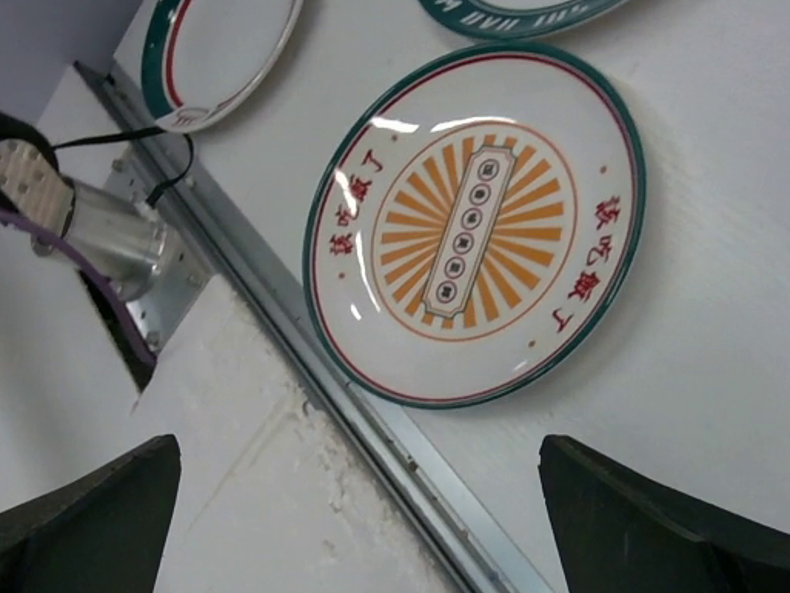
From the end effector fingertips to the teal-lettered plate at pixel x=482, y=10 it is 30.2cm.
